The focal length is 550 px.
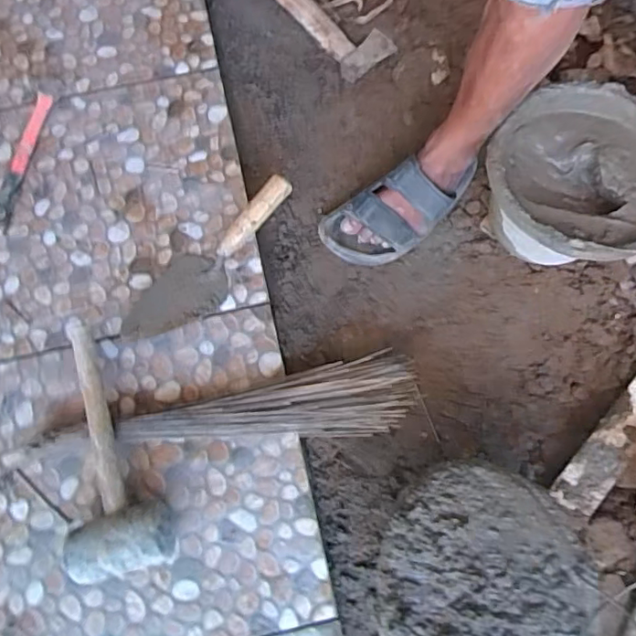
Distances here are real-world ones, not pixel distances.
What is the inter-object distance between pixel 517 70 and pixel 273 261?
39.8 cm

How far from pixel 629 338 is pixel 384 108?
504 millimetres

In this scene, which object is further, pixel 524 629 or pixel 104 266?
pixel 104 266

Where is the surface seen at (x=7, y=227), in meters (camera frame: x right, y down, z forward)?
(-0.445, -0.130, 0.795)

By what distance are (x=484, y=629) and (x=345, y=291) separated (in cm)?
44.8

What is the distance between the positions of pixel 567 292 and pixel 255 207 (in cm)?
46.7

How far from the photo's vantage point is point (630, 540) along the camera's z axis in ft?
2.303

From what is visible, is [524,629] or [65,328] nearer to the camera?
[524,629]

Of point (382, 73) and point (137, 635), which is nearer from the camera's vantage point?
point (137, 635)

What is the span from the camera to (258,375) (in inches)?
29.11

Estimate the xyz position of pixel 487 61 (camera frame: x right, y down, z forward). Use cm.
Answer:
(17.5, -26.4, 57.2)

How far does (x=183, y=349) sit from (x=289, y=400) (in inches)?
6.65

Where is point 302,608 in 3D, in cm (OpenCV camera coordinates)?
(-1.8, 34.6, 66.2)

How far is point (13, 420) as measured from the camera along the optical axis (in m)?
0.726

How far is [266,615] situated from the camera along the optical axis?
66.0cm

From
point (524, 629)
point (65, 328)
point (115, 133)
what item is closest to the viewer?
point (524, 629)

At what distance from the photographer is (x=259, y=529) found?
688 millimetres

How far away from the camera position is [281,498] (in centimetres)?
69.4

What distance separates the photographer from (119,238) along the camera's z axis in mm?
792

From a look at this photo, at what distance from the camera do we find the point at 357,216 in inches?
30.74

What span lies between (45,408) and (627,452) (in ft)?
2.499

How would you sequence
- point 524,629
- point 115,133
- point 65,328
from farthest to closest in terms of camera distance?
point 115,133
point 65,328
point 524,629

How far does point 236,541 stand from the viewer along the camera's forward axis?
684 millimetres
